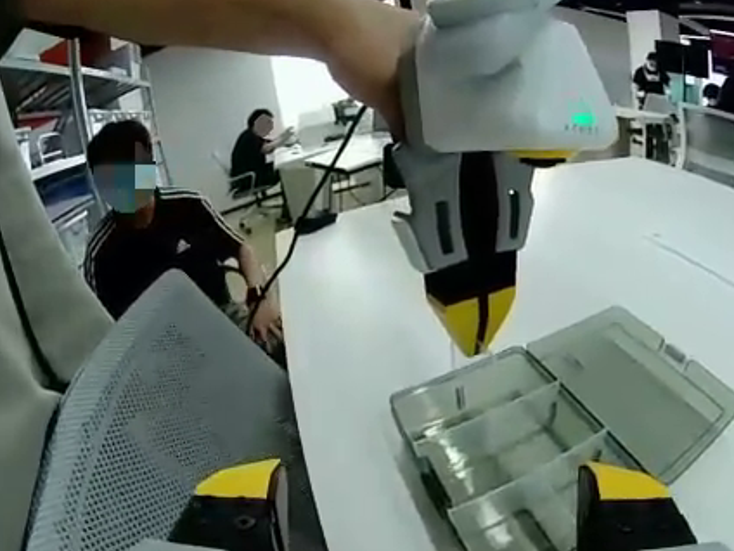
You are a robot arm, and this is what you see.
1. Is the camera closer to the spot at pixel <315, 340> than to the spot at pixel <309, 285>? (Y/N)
Y
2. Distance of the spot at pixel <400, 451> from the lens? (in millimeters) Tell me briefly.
The z-distance from the camera to the spot at pixel <400, 451> is 263 mm.
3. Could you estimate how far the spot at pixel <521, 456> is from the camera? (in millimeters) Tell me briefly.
The depth of the spot at pixel <521, 456> is 228 mm.
